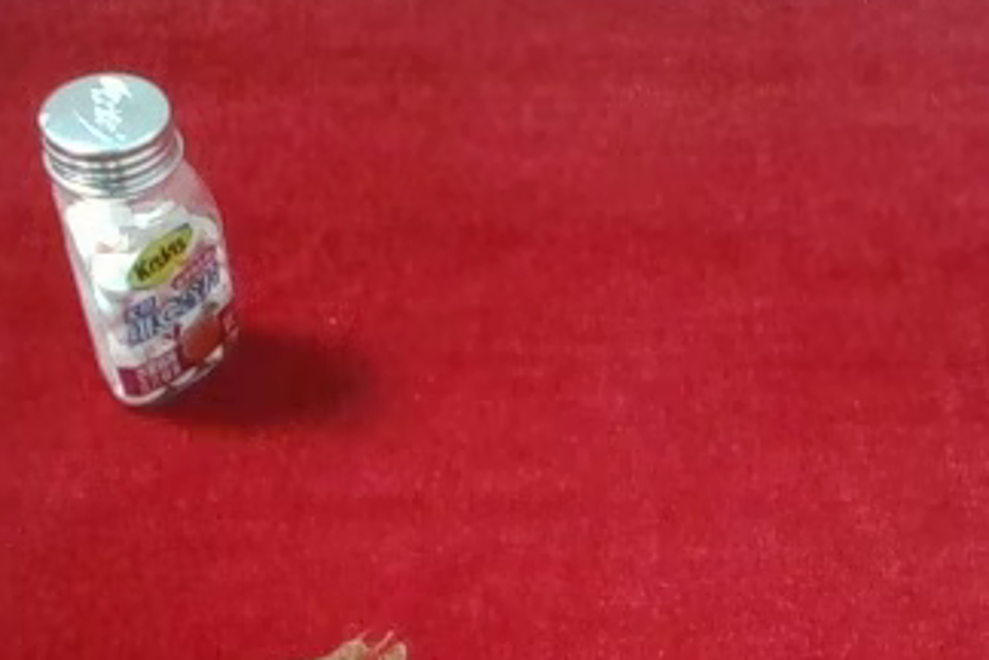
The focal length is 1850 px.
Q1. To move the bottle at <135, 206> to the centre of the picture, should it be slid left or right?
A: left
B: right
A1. B

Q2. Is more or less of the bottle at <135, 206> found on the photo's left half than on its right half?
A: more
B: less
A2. A

